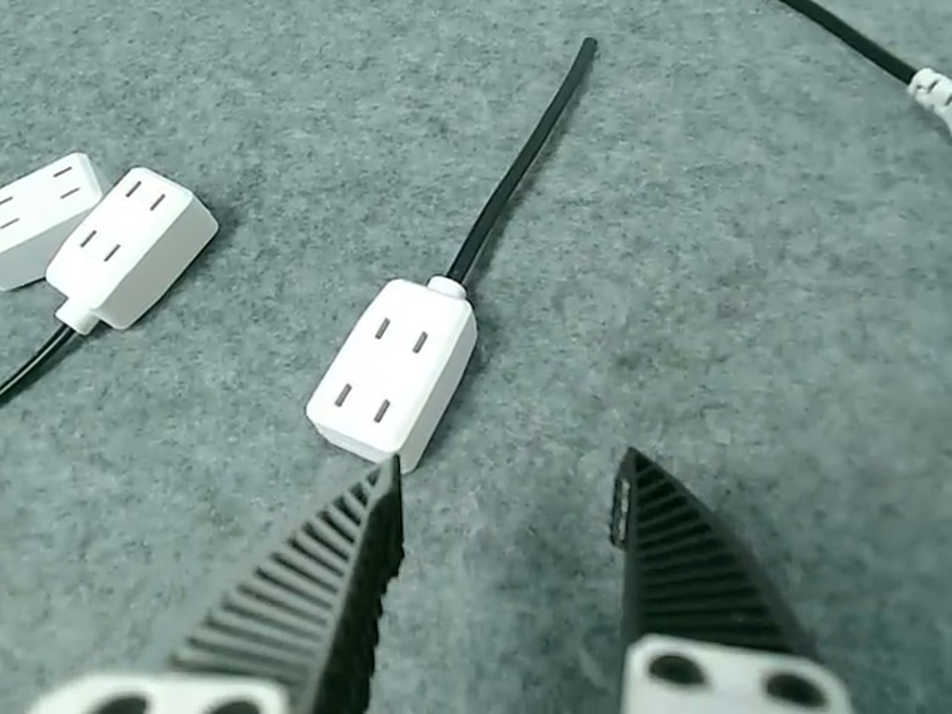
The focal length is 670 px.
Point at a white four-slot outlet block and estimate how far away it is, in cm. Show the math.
Position in the image: (394, 372)
Edges: (352, 452), (444, 278)
Apparent size = √((444 - 352)² + (452 - 278)²) = 197 px
True size ≈ 5.3 cm
Depth = focal length × true size / apparent size = 670 × 5.3 / 197 = 18.0 cm
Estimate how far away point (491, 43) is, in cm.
24.0
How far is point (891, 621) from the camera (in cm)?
16.0
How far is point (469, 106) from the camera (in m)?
0.227
